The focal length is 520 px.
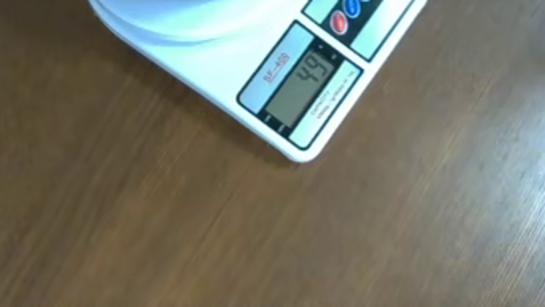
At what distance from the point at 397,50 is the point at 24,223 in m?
0.272

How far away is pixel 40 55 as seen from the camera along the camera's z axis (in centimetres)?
34.9

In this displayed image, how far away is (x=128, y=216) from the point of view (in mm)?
326

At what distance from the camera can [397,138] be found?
34.8cm

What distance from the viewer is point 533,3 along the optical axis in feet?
1.240

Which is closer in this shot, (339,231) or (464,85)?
(339,231)

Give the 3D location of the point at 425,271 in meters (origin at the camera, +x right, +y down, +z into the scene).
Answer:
(0.096, 0.074, 0.328)

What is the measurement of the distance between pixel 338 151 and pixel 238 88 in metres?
0.077

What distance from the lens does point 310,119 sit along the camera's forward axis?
331 mm

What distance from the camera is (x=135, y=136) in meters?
0.339

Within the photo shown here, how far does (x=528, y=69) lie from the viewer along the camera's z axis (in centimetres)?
36.6

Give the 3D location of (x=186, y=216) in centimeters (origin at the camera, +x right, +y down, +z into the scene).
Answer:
(-5.5, 4.0, 32.8)

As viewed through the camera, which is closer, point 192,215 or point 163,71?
point 192,215

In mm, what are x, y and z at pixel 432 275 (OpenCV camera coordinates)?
(100, 77, 328)

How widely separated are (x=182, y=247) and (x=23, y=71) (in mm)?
163

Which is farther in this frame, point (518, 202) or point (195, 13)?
point (518, 202)

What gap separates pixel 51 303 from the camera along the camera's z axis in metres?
0.310

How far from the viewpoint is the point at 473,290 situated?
1.074 feet

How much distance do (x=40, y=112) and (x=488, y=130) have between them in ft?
0.977

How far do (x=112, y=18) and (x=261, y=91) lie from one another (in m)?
0.105
